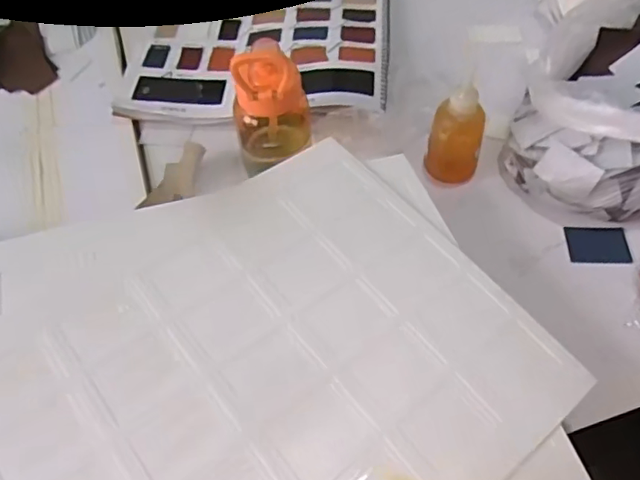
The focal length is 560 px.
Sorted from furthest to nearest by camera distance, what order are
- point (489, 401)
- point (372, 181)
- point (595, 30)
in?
point (595, 30) > point (372, 181) > point (489, 401)

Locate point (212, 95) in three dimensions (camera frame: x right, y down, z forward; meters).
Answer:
(-0.145, -0.196, 0.749)

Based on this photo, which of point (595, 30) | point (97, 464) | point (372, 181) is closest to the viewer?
point (97, 464)

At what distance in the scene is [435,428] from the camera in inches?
16.64

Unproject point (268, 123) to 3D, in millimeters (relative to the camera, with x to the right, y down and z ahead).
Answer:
(-61, -138, 657)

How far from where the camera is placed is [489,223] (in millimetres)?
636

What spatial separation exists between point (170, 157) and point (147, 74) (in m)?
0.127

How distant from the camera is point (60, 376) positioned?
0.432 metres

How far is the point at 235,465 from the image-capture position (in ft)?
1.327

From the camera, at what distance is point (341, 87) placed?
0.718 meters

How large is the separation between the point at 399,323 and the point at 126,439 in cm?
23.4

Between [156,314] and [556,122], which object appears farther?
[556,122]

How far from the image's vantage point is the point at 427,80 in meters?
0.757

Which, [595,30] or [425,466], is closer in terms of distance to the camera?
[425,466]

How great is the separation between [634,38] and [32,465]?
0.737 metres

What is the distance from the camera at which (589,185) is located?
1.966 feet

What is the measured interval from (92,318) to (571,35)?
23.41 inches

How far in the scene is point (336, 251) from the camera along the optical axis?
51.5 centimetres

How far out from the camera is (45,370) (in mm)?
434

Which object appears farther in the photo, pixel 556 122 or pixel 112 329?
pixel 556 122

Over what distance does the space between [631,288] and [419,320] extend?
277 millimetres

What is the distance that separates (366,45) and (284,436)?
1.839 feet

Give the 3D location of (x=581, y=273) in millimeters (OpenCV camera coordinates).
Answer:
(285, 36, 608)
